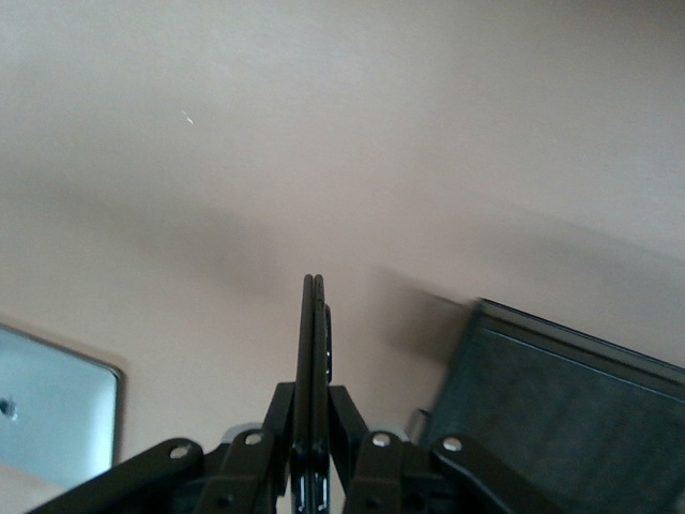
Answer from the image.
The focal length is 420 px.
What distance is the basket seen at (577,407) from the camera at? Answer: 385 millimetres
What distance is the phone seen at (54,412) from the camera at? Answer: 521 millimetres
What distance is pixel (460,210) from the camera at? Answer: 362 millimetres
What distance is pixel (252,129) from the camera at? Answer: 381 millimetres
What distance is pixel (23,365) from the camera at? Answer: 509 millimetres
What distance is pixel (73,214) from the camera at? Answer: 446 millimetres
